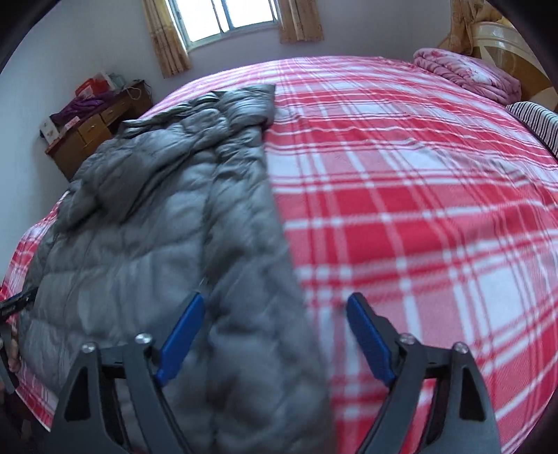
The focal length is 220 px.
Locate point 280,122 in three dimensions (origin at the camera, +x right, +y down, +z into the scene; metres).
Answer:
(0.012, -0.170, 0.283)

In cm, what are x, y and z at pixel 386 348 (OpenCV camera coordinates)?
(4.3, 4.1, 6.5)

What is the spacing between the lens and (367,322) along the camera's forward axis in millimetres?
83

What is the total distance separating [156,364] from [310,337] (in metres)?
0.076

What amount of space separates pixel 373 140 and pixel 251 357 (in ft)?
0.817

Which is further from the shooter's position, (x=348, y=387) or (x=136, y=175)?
(x=136, y=175)

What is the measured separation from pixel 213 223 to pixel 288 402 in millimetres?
126

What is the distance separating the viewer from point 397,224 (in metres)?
0.139

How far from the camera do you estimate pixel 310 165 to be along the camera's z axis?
0.662 ft

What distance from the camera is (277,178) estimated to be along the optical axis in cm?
19.7

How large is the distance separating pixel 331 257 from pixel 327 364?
0.066 metres

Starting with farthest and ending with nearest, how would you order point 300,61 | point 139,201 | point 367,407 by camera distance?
point 300,61, point 139,201, point 367,407

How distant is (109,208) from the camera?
0.212 m

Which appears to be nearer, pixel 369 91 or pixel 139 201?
pixel 139 201

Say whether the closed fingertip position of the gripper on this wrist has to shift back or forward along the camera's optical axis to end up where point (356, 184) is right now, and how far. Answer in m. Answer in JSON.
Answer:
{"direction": "forward", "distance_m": 0.043}

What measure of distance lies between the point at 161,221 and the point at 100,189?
0.142 meters

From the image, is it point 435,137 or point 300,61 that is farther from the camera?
point 300,61

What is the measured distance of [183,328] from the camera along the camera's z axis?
84 mm

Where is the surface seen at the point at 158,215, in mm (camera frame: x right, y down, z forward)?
(-107, -22, 181)

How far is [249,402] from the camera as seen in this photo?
8.1 centimetres

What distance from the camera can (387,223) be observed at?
141mm

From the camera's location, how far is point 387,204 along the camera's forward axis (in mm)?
152

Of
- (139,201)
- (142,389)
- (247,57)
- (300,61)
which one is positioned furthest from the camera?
(247,57)

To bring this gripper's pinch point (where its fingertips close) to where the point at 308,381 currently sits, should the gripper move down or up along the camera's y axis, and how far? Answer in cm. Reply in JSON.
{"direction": "down", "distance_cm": 3.4}

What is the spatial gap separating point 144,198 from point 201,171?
76 mm

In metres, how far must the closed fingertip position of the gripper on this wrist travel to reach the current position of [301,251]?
0.036

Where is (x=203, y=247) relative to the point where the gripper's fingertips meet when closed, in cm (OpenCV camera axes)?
(-5.0, -3.0, 1.9)
